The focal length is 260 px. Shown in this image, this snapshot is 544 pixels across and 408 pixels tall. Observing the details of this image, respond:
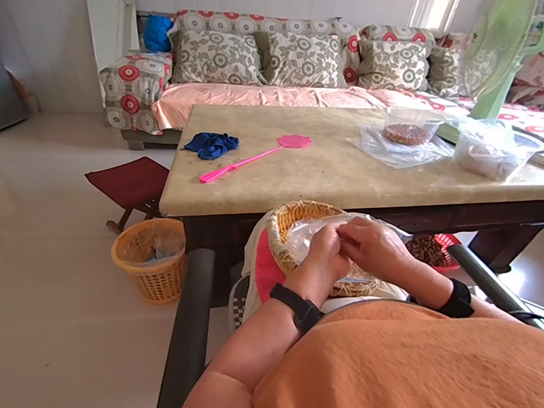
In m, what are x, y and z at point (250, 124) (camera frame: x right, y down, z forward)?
(-0.093, -0.351, 1.131)

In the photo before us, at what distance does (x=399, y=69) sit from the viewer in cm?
234.6

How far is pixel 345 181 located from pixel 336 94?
1.64 m

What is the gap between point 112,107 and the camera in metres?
1.71

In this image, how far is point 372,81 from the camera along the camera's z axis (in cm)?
240.4

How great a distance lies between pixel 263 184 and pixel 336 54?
6.887 feet

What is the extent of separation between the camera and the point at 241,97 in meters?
1.88

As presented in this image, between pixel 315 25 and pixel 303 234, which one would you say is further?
pixel 315 25

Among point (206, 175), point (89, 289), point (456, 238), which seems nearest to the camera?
point (206, 175)

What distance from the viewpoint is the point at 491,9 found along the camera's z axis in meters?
0.93

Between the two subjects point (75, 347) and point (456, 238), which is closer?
point (75, 347)

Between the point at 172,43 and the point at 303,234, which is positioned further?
the point at 172,43

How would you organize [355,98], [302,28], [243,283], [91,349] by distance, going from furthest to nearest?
[302,28], [355,98], [91,349], [243,283]

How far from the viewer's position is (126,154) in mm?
1856

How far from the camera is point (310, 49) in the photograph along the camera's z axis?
2207mm

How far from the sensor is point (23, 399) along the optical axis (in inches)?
25.27

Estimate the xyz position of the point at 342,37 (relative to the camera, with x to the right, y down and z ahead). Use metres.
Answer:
(0.634, -1.493, 2.302)

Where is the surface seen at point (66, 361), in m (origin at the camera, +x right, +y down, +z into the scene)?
(-0.604, 0.464, 0.756)

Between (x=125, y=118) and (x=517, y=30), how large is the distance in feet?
6.68

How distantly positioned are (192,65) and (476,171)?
2.04 metres

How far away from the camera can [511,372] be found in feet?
0.57

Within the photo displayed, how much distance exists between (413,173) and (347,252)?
57.2 cm

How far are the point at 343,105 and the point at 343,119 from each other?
737 mm
